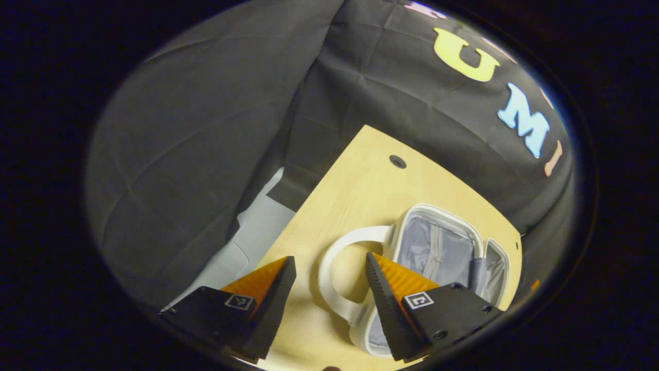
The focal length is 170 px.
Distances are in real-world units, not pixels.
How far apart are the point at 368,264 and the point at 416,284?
51 mm

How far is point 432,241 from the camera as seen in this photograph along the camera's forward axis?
0.839 ft

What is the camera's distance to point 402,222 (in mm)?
229

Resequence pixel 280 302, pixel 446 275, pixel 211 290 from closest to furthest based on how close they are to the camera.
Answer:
pixel 211 290 → pixel 280 302 → pixel 446 275

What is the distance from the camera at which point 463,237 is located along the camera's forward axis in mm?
261

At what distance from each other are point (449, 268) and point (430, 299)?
276mm

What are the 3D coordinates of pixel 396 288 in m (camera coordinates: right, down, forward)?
(0.040, 0.067, 0.075)

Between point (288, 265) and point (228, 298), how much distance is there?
0.212ft

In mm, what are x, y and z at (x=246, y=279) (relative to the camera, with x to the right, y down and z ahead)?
(-55, 68, 85)

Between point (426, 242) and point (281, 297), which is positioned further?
point (426, 242)

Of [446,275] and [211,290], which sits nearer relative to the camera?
[211,290]

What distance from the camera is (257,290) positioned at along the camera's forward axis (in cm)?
7.2

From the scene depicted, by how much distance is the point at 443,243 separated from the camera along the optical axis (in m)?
0.255

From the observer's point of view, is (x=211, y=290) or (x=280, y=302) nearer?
(x=211, y=290)

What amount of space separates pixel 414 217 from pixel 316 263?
19.5 cm

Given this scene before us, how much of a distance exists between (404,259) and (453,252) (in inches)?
5.37

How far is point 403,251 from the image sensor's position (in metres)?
0.231

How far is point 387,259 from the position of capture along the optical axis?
0.386 feet

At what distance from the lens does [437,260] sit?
23.2 centimetres

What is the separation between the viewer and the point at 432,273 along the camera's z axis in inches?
8.41

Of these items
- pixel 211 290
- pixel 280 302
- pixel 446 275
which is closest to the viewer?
pixel 211 290

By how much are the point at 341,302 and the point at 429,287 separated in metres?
0.139

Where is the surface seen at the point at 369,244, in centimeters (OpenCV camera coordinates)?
(6.7, 10.4, 25.5)
